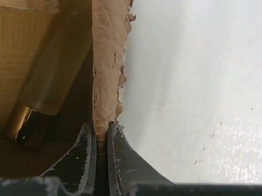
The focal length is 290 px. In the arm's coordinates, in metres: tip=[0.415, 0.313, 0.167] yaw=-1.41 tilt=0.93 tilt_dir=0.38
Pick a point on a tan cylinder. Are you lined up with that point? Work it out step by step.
Tan cylinder: at (55, 63)
Going straight down, the gripper lands at: (145, 110)
Offset right in the image ≈ -0.070 m
Offset up in the image ≈ 0.044 m
Image right, in the arm's axes = (cos(yaw), sin(yaw)) = (cos(-1.41), sin(-1.41)) = (0.160, -0.987)
Image up, in the arm's axes = (-sin(yaw), cos(yaw)) = (0.987, 0.160)
Move = offset right * image right + offset up * image up = -0.070 * (0.160, -0.987) + 0.044 * (0.987, 0.160) = (0.032, 0.076) m
Target = tip + move = (0.415, 0.313) + (0.032, 0.076) = (0.447, 0.389) m
Distance to move = sqrt(0.032^2 + 0.076^2) = 0.082 m
Lined up (within 0.02 m)? 0.082 >= 0.02, so no
